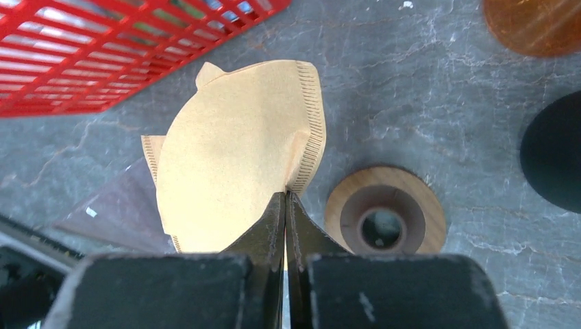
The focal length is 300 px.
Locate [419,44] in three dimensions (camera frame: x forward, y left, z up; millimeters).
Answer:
(241, -107, 99)

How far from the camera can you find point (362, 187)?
25.2cm

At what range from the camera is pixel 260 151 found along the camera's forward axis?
5.70 inches

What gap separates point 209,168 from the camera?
0.509 feet

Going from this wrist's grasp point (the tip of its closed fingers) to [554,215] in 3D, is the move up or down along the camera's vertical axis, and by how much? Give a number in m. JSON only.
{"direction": "down", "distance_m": 0.021}

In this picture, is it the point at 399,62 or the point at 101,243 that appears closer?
the point at 399,62

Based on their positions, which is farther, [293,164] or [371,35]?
[371,35]

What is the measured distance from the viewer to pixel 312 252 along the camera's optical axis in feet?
0.25

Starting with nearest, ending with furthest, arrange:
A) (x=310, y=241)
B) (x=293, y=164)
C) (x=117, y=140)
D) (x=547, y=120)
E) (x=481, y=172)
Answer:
(x=310, y=241) → (x=293, y=164) → (x=547, y=120) → (x=481, y=172) → (x=117, y=140)

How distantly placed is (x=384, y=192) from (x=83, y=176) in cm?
36.1

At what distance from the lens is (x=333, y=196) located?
0.26 m

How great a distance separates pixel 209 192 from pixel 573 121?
242 mm

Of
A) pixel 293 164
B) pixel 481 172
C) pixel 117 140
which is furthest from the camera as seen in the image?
pixel 117 140

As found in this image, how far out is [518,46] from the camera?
8.63 inches

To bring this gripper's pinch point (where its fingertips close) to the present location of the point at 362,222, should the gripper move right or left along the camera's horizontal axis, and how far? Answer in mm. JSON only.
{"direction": "right", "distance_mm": 62}

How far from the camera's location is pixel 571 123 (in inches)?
7.76

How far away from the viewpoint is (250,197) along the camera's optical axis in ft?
0.51

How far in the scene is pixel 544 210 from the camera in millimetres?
226

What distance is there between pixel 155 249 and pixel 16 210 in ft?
0.80

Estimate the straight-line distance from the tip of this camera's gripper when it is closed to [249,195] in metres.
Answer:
0.02

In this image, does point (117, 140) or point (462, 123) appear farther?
point (117, 140)

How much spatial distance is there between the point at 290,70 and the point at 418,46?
0.16 meters

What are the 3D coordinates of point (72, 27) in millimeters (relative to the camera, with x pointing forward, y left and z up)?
(171, 126, 80)

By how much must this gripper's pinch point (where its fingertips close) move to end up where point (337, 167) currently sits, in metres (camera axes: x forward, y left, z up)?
(0.121, -0.046, 0.015)

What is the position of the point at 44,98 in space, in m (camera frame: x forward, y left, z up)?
(0.243, 0.204, 0.056)

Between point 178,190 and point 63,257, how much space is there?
1.143 feet

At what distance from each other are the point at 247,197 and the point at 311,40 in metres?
0.17
